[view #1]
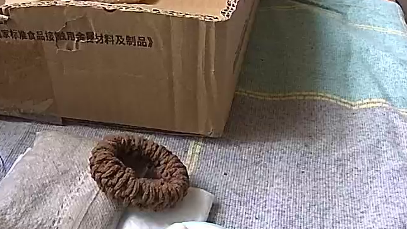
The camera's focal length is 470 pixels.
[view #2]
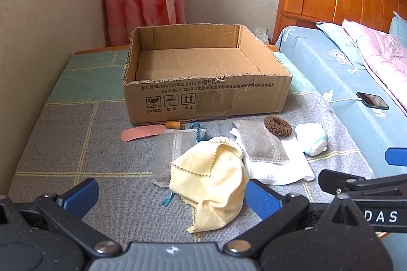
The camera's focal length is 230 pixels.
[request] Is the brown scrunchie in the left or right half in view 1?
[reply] Left
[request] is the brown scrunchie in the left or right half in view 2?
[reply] Right
